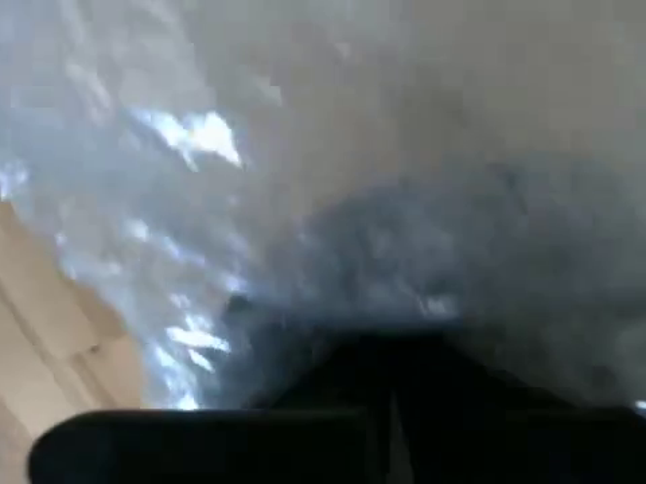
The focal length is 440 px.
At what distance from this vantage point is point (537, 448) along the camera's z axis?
39mm

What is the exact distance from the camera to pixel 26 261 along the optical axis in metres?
0.165

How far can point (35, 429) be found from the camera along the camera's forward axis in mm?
198

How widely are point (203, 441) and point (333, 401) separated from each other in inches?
1.08

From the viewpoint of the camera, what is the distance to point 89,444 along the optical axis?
3.6 cm

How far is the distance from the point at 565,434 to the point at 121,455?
0.120 feet

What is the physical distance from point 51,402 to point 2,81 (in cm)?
12.9

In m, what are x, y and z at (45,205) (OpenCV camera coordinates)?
(-0.091, -0.012, 0.150)

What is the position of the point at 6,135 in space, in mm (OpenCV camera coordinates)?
(-99, -34, 144)

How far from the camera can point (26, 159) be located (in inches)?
5.76

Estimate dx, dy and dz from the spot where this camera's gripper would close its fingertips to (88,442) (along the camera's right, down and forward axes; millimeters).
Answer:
(-37, -3, -72)

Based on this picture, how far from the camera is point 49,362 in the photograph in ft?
0.597

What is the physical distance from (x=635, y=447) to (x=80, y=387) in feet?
0.656

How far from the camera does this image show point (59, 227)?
0.150 metres

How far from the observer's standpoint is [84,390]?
0.185 metres

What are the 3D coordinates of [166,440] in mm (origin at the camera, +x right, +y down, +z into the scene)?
(-12, 16, 35)

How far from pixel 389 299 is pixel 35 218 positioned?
12.6 centimetres

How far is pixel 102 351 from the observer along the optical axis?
17.4 cm
